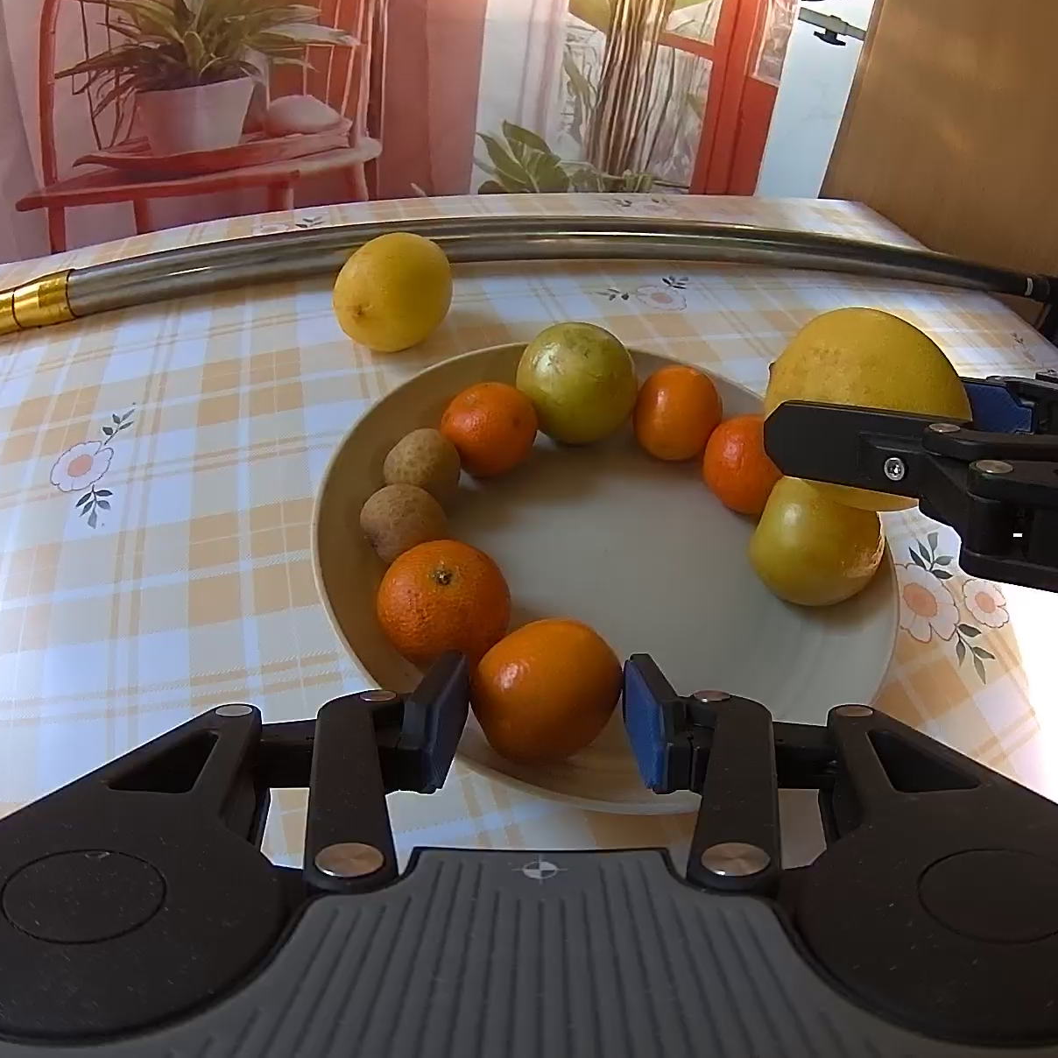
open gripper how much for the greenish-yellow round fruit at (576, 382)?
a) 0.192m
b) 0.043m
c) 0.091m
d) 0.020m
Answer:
b
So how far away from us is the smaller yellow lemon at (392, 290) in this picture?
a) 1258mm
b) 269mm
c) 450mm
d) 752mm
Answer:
b
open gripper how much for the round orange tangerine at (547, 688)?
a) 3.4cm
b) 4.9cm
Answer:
a
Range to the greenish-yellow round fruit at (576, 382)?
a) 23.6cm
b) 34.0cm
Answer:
a
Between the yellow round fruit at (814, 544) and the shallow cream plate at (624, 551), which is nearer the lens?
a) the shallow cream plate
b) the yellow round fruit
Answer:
b
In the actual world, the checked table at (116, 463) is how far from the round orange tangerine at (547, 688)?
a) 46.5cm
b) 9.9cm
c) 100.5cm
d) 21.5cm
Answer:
d
